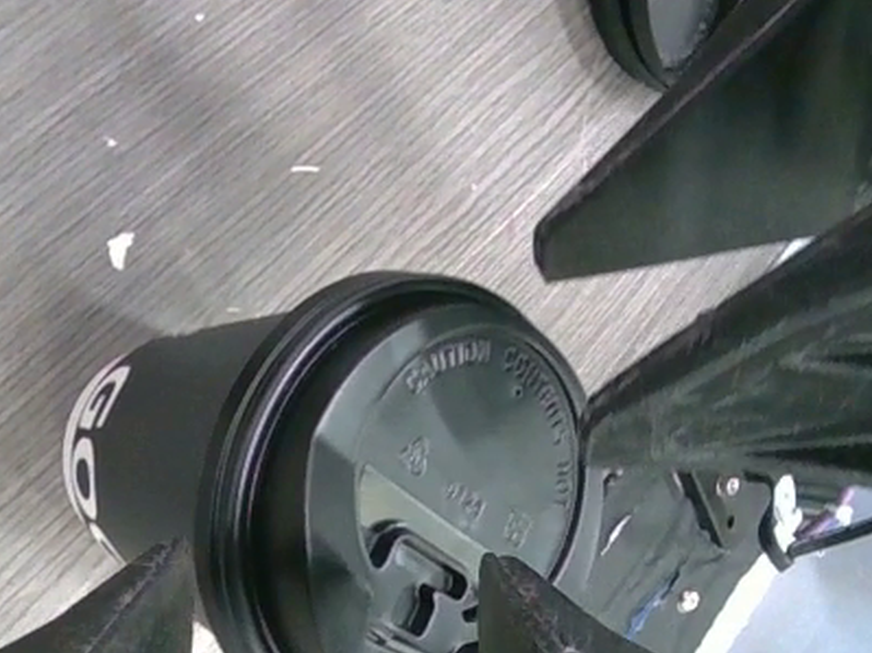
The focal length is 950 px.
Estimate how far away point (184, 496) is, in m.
0.172
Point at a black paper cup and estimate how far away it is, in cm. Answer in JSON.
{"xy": [337, 437], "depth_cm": 15.1}
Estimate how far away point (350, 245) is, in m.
0.295
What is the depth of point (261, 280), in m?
0.277
